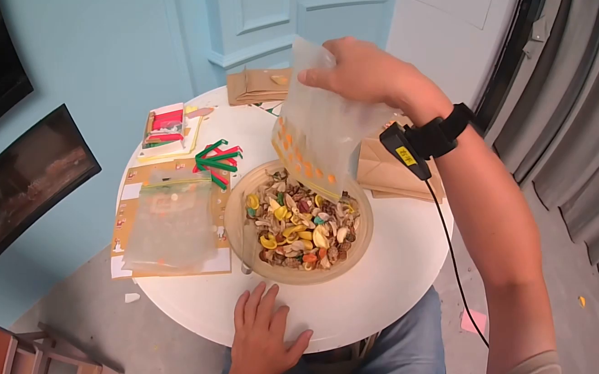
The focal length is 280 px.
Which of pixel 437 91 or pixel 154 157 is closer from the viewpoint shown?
pixel 437 91

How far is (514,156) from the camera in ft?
5.17

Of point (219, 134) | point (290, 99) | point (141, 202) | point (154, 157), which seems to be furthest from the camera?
point (219, 134)

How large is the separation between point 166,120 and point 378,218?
652 millimetres

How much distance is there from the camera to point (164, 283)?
1.594ft

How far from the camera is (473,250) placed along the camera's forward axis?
28.2cm

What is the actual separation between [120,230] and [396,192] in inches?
26.00

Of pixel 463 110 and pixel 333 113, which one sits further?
pixel 333 113

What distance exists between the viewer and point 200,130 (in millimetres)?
772

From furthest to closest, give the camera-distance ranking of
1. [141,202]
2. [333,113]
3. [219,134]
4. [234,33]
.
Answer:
1. [234,33]
2. [219,134]
3. [141,202]
4. [333,113]

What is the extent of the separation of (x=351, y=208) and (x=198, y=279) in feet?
1.09

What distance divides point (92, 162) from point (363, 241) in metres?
1.03

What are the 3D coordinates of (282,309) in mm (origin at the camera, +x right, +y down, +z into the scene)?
(-28, 208, 444)

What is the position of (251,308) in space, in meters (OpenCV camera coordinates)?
(-0.077, 0.197, 0.418)

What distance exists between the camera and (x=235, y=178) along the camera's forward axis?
66.3 centimetres

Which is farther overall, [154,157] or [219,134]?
[219,134]

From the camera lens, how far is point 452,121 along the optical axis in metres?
0.23

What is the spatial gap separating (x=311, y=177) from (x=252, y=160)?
321mm

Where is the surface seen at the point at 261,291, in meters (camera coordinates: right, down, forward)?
(-0.063, 0.175, 0.445)

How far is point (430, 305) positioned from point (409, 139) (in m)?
0.47

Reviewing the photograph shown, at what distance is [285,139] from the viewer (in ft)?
1.45

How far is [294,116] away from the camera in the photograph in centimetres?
39.9

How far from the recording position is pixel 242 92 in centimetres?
85.6
